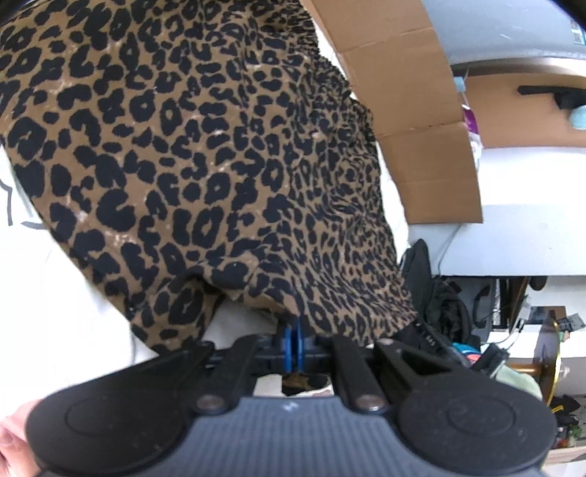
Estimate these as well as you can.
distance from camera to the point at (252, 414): 5.4 centimetres
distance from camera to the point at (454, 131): 42.7 centimetres
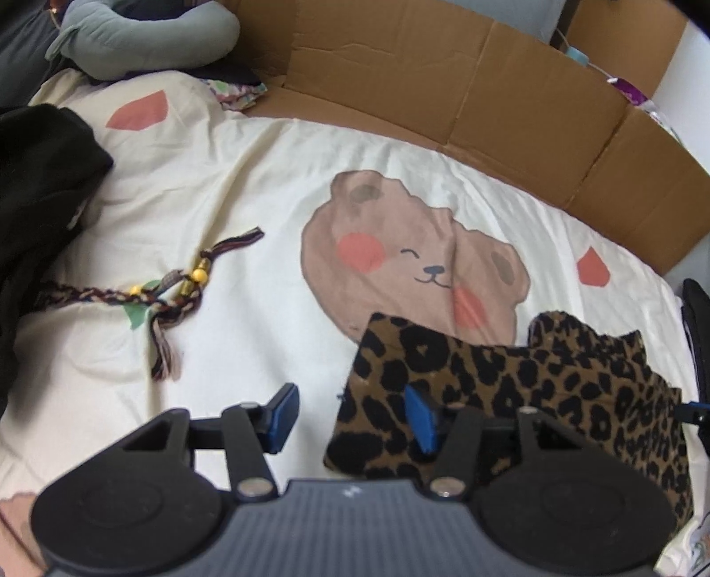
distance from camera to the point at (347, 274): 23.6 centimetres
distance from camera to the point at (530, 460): 6.1 centimetres
